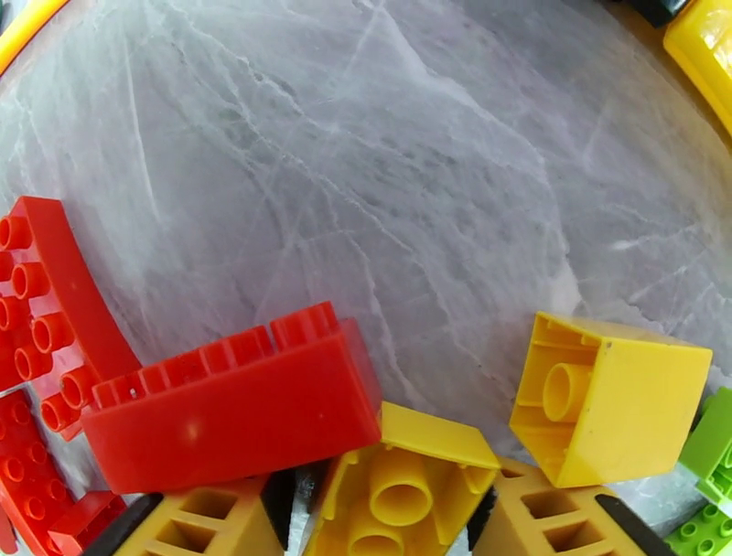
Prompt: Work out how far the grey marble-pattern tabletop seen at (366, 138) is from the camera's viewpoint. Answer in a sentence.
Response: The distance from the camera to the grey marble-pattern tabletop seen at (366, 138) is 8.7 cm.

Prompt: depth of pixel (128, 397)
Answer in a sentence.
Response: Pixel (128, 397) appears at a camera distance of 6.2 cm.

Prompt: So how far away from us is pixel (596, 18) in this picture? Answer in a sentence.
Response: The camera's distance to pixel (596, 18) comes out to 8.4 cm.

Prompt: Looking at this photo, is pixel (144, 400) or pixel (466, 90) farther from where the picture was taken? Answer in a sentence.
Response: In this photo, of pixel (144, 400) and pixel (466, 90), the more distant one is pixel (466, 90).

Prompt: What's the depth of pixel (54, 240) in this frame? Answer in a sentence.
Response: Pixel (54, 240) has a depth from the camera of 7.6 cm.

